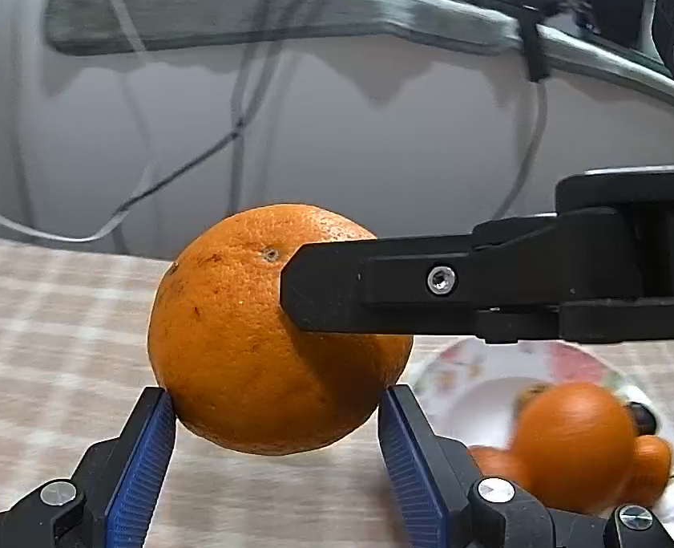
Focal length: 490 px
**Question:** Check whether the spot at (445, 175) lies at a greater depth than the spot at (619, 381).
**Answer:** Yes

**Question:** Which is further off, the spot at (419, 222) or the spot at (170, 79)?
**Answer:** The spot at (419, 222)

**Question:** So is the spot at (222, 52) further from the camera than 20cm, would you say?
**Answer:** Yes

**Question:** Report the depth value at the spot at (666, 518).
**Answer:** 19.2cm

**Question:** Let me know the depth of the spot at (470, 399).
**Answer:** 25.4cm

